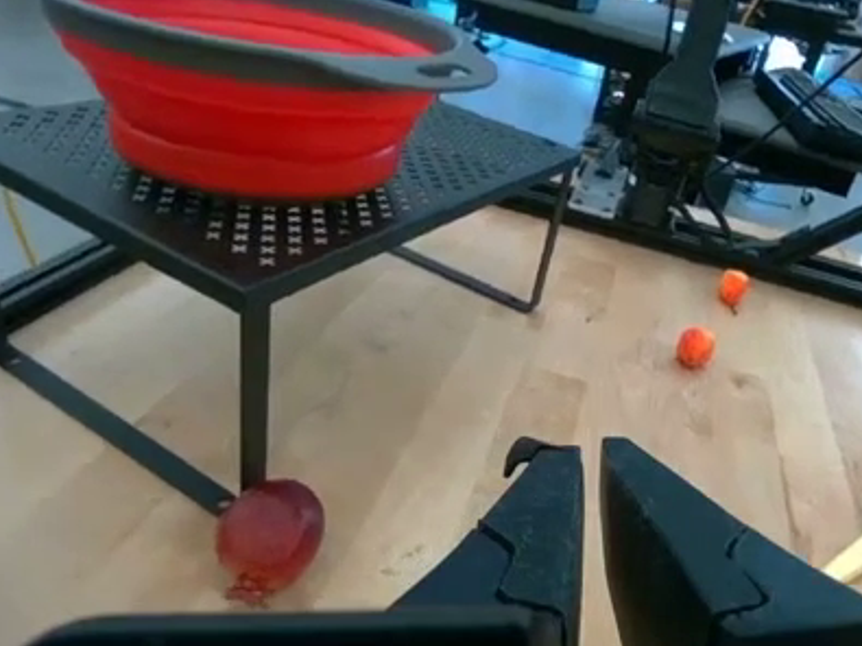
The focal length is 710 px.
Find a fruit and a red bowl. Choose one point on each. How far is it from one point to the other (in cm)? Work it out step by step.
Fruit: at (269, 531), depth ≈ 30.2 cm
Red bowl: at (269, 94), depth ≈ 27.6 cm
Gap in the image plane ≈ 17.8 cm
Depth gap = 30.2 − 27.6 = 2.6 cm
Total distance = √(gap in the image plane² + depth gap²) = √(17.8² + 2.6²) = 18.0 cm
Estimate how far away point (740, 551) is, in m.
0.07
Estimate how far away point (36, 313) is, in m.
0.45
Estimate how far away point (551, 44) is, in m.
1.20
